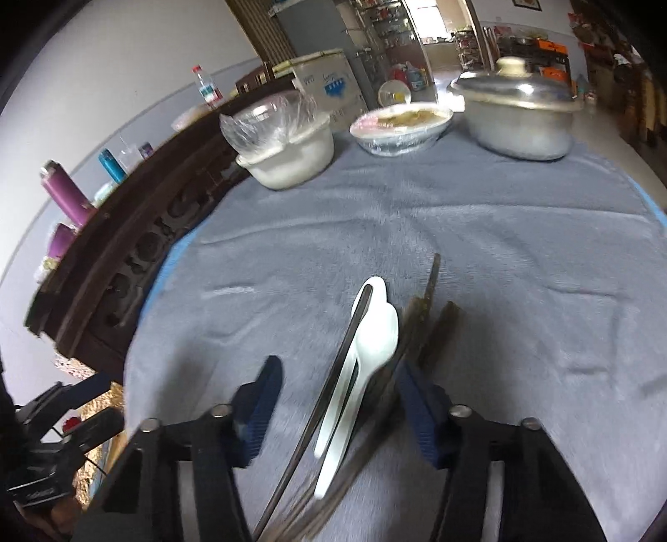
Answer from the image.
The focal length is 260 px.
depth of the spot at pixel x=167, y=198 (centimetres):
42
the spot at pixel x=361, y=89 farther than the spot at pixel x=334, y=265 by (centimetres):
172
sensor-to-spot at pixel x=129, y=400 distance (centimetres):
26
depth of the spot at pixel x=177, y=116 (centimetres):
111
